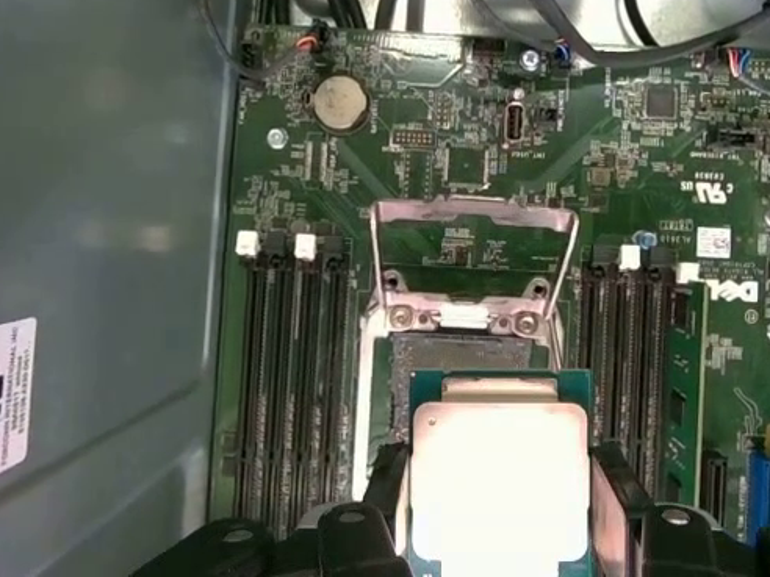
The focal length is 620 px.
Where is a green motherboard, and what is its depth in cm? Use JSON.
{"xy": [716, 138], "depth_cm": 23.6}
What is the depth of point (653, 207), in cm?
23.8
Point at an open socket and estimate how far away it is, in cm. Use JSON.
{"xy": [470, 347], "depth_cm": 23.0}
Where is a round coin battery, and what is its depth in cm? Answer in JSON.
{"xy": [340, 102], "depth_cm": 23.1}
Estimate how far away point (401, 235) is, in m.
0.23
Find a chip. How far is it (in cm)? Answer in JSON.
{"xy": [498, 485], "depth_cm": 14.7}
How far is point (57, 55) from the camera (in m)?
0.13
